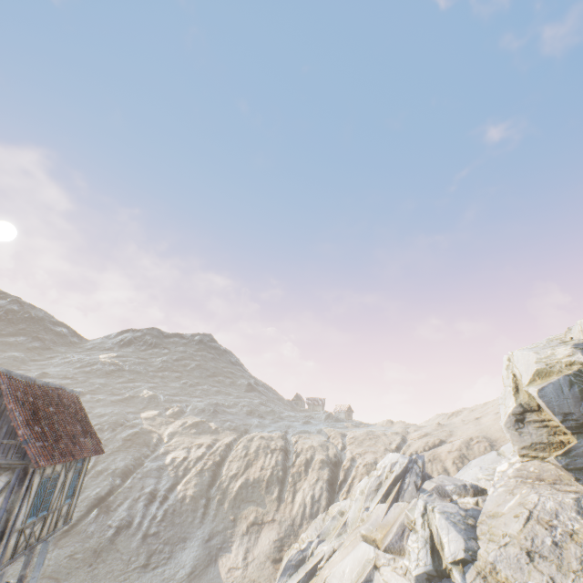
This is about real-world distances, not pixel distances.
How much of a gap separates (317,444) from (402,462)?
22533mm

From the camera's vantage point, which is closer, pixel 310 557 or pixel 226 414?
pixel 310 557

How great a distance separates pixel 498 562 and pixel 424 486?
347 inches

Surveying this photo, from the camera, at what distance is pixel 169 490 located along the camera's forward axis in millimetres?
35094

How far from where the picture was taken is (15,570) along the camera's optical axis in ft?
76.1

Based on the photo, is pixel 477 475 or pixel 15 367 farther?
pixel 15 367

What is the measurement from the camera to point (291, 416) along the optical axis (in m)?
75.9

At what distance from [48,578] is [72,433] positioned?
20270 millimetres

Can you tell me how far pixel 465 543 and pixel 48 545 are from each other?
901 inches

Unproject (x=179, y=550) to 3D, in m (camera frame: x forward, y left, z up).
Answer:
(27.92, 10.69, -24.82)

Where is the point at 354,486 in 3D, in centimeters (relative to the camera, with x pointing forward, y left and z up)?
(3575, -776, -2396)

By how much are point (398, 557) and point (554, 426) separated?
14.4 m

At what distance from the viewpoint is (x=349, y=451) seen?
4688 cm

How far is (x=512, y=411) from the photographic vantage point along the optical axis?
885 inches

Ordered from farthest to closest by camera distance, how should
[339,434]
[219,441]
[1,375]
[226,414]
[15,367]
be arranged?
[15,367] → [226,414] → [339,434] → [219,441] → [1,375]

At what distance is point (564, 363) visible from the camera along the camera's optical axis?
19.8 metres

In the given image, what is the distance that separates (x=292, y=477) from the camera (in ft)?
128

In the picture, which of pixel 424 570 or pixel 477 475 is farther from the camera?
pixel 477 475

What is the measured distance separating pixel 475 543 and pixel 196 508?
1105 inches

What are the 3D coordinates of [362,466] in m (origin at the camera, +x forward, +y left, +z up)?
(39.69, -9.61, -23.87)

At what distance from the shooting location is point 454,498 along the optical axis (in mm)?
23094

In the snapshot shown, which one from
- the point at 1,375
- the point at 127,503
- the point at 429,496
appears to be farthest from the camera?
the point at 127,503

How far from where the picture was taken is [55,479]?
12.1 meters
